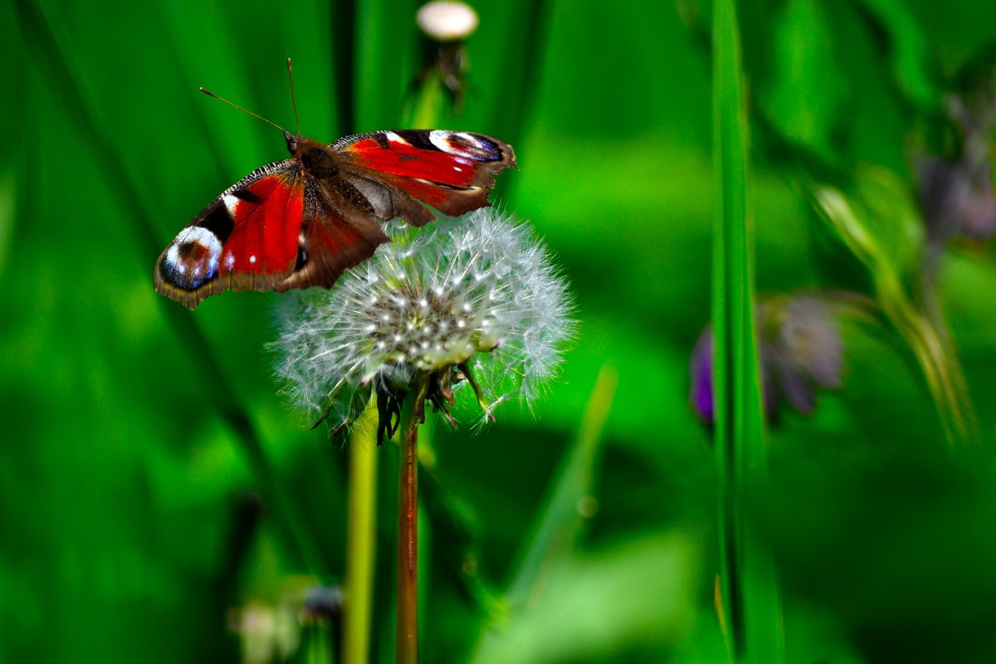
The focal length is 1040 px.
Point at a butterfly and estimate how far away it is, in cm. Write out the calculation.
Pixel: (327, 210)
Endpoints: (153, 275), (506, 144)
Apparent span = sqrt((506 - 153)^2 + (275 - 144)^2) = 377 px
True span: about 5.4 cm
Depth = focal length * true span / apparent span = 1040 * 5.4 / 377 = 14.9 cm
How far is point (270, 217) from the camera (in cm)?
14.8
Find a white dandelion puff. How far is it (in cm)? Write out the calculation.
Pixel: (429, 319)
Endpoints: (280, 358), (563, 285)
Apparent span = sqrt((563 - 280)^2 + (358 - 285)^2) = 292 px
True span: about 4.0 cm
Depth = focal length * true span / apparent span = 1040 * 4.0 / 292 = 14.2 cm
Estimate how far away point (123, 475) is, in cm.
19.6
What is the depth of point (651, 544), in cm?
20.4
